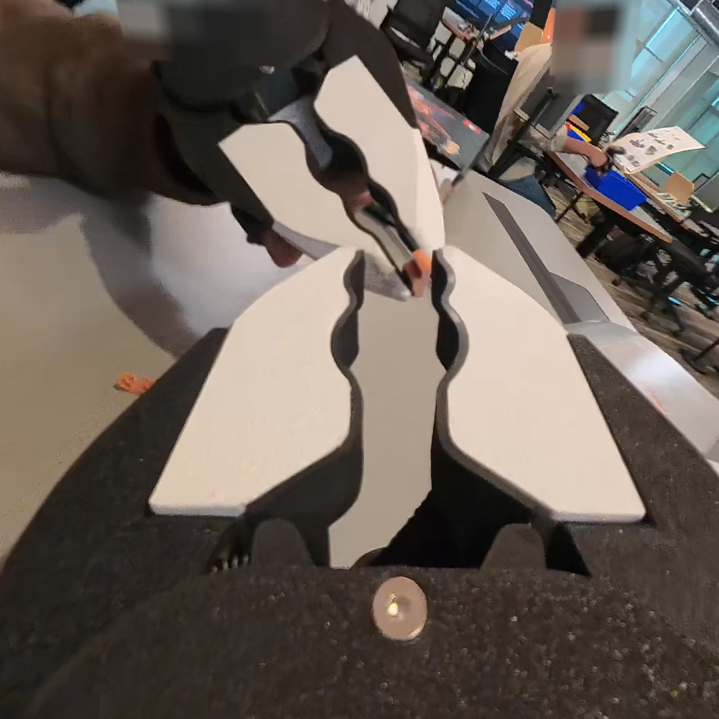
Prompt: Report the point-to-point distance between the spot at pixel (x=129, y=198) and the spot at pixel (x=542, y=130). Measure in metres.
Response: 1.971

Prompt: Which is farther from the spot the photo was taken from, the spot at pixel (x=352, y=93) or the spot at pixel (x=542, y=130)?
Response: spot at pixel (x=542, y=130)

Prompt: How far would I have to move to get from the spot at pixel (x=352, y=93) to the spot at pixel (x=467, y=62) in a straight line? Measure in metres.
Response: 4.763

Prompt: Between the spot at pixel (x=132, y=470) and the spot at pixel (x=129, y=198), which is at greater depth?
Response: spot at pixel (x=129, y=198)

